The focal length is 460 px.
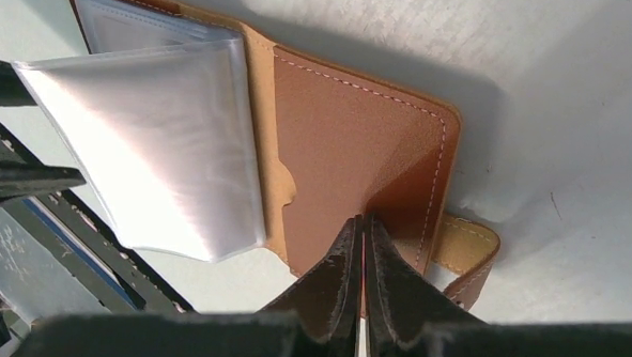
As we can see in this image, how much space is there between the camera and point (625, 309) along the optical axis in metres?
0.120

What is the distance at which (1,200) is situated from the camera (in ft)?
0.627

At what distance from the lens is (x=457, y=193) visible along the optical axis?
0.133 meters

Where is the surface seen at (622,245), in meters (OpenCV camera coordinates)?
(0.079, 0.017, 0.110)

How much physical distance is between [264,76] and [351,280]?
0.259 feet

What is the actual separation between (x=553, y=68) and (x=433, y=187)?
46mm

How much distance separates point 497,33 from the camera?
0.101 metres

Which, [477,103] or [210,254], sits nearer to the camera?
[477,103]

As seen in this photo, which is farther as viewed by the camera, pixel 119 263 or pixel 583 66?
pixel 119 263

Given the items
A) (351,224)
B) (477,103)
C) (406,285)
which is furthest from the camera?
(351,224)

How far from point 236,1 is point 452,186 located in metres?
0.086

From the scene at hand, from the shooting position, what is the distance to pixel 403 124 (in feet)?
0.405

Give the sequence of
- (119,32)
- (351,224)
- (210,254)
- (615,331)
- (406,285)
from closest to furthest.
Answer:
(615,331) < (406,285) < (351,224) < (119,32) < (210,254)

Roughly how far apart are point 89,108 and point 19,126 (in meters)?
0.208

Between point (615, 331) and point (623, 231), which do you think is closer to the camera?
point (615, 331)

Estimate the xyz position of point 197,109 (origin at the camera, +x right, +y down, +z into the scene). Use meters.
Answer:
(-0.038, -0.022, 0.153)

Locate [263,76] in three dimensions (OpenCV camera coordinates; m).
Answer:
(-0.016, -0.032, 0.148)

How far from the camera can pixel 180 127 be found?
155mm

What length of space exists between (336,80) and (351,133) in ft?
0.053

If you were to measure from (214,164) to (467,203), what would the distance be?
0.288ft

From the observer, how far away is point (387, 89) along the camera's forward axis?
121mm

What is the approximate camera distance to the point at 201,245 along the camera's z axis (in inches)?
7.39

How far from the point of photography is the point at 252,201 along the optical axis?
0.600 ft
